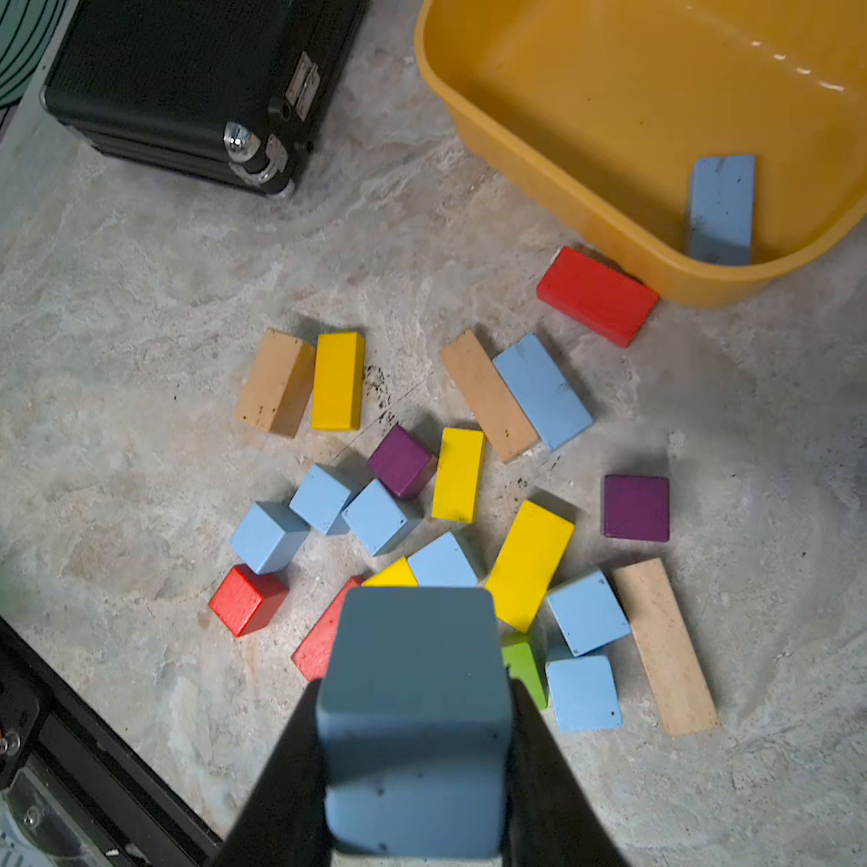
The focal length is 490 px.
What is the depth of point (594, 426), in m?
0.279
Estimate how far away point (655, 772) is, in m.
0.245
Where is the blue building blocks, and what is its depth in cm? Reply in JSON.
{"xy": [378, 516], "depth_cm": 27.5}
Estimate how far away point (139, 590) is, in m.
0.351
